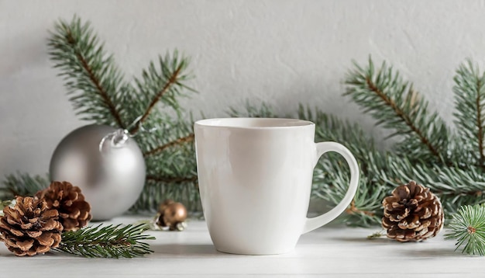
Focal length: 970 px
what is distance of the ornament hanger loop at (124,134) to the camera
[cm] 80.5 centimeters
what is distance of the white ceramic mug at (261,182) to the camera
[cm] 67.4 centimeters
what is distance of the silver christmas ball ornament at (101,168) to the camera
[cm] 78.9 centimeters
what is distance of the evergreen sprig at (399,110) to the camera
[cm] 84.2 centimeters
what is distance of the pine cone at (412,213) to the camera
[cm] 73.0 centimeters
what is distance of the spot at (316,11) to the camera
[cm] 87.4 centimeters
